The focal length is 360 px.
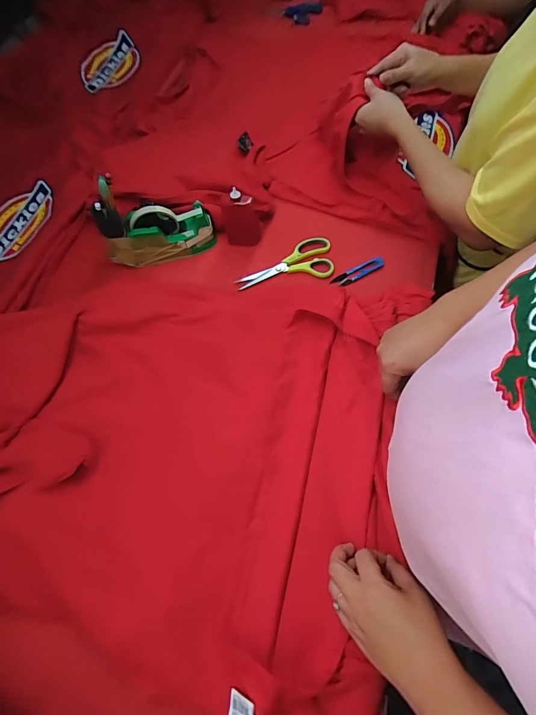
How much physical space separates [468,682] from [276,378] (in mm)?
382

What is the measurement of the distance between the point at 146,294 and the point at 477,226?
529 millimetres

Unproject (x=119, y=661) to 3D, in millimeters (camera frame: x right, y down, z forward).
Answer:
(-176, 361, 424)

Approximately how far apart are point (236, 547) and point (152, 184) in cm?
64.0

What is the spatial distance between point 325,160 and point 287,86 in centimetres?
45.4

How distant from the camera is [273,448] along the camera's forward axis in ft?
1.678

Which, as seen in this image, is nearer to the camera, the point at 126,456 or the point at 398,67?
the point at 126,456

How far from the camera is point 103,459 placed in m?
0.506

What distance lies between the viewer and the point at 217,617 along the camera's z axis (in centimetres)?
43.2

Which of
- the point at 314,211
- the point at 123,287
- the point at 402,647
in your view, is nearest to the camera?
the point at 402,647

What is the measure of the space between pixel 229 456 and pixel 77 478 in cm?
21.0

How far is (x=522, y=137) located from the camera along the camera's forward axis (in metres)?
0.425

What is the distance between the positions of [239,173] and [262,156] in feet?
0.375

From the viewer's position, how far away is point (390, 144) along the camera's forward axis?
715 millimetres

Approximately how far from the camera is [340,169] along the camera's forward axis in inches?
27.78

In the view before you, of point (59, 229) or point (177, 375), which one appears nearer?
point (177, 375)

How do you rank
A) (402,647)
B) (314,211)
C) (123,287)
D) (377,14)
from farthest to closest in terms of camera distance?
(377,14), (314,211), (123,287), (402,647)

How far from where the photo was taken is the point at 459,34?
0.864m

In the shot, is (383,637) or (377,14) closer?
(383,637)

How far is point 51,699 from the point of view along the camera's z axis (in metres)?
0.425

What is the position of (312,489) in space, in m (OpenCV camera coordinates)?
(0.061, 0.180, 0.490)

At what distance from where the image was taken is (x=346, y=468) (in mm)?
495

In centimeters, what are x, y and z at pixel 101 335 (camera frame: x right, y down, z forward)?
(-27.1, -3.6, 58.0)
